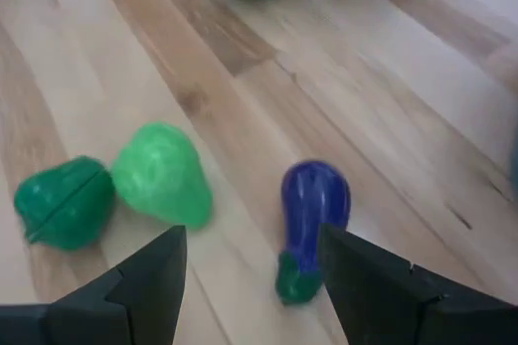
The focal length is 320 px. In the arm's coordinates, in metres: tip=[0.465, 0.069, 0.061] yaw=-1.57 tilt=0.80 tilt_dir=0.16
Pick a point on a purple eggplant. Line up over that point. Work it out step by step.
Purple eggplant: at (312, 213)
Going straight down, the gripper lands at: (263, 271)
Gap right in the picture ≈ 0.026 m
Gap up in the picture ≈ 0.022 m
Picture right, in the arm's axes = (cos(yaw), sin(yaw)) = (cos(-1.57), sin(-1.57)) = (0.001, -1.000)
Picture up, in the arm's axes = (-sin(yaw), cos(yaw)) = (1.000, 0.001)
Move = gap right × picture right + gap up × picture up = 0.026 × (0.001, -1.000) + 0.022 × (1.000, 0.001) = (0.022, -0.026) m
Target = tip + move = (0.465, 0.069) + (0.022, -0.026) = (0.487, 0.043) m
Distance to move = √(0.022² + (-0.026)²) = 0.034 m
Lined up already (within 0.02 m)? 0.034 ≥ 0.02, so no
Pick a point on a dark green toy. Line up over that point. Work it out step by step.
Dark green toy: at (62, 202)
Going straight down, the gripper lands at: (263, 271)
Gap right in the picture ≈ -0.101 m
Gap up in the picture ≈ 0.032 m
Picture right, in the arm's axes = (cos(yaw), sin(yaw)) = (cos(-1.57), sin(-1.57)) = (0.001, -1.000)
Picture up, in the arm's axes = (-sin(yaw), cos(yaw)) = (1.000, 0.001)
Move = gap right × picture right + gap up × picture up = -0.101 × (0.001, -1.000) + 0.032 × (1.000, 0.001) = (0.032, 0.101) m
Target = tip + move = (0.465, 0.069) + (0.032, 0.101) = (0.497, 0.170) m
Distance to move = √(0.032² + 0.101²) = 0.106 m
Lined up already (within 0.02 m)? 0.106 ≥ 0.02, so no
